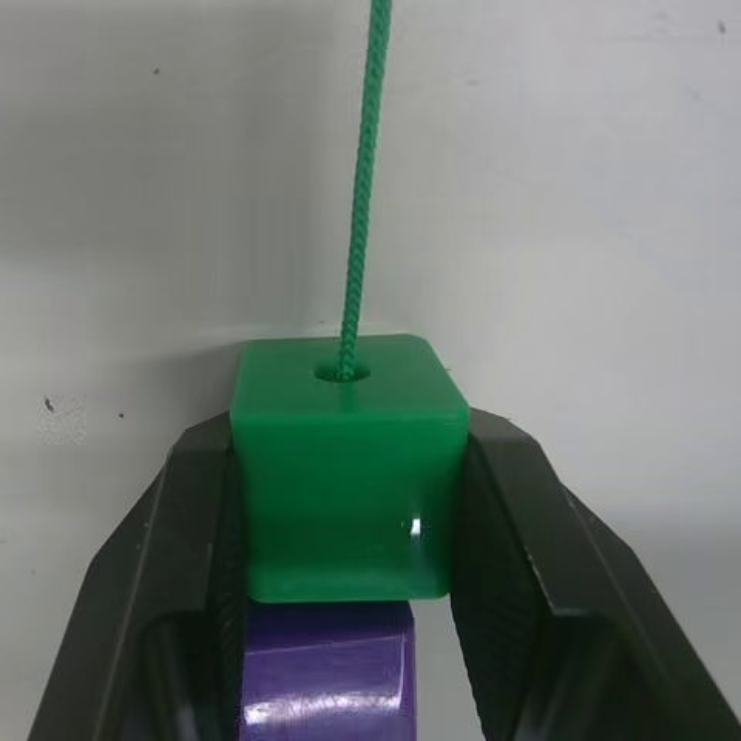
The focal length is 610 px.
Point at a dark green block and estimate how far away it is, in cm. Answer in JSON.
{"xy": [346, 465], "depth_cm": 7.5}
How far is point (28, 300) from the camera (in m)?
0.095
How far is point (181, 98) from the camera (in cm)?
8.3
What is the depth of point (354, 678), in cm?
8.7
